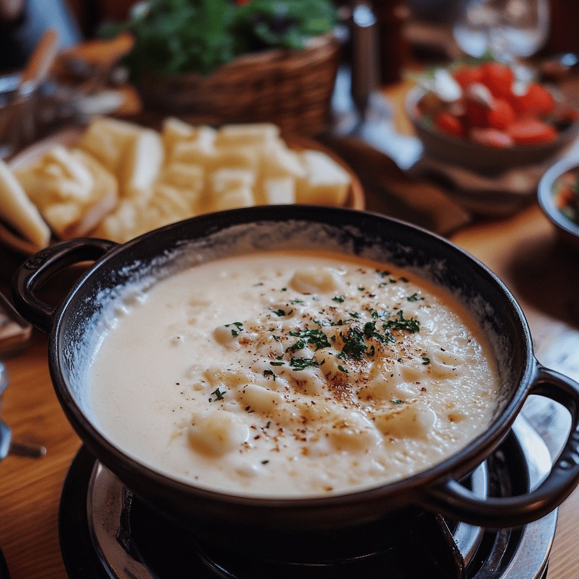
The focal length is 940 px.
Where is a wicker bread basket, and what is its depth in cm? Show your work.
Location: (255, 90)
Endpoints: (144, 102), (333, 81)
Size in pixels = √((333 - 144)² + (102 - 81)²) = 190 px
Actual size ≈ 24.7 cm
Depth = focal length × actual size / size in pixels = 940 × 24.7 / 190 = 122.2 cm
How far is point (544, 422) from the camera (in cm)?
82.6
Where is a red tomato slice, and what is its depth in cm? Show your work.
Location: (532, 132)
Endpoints: (508, 130), (556, 134)
Size in pixels = √((556 - 508)² + (134 - 130)²) = 48 px
Actual size ≈ 5.8 cm
Depth = focal length × actual size / size in pixels = 940 × 5.8 / 48 = 113.6 cm
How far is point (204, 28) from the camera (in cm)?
120.4
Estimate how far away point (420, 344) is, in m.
0.779
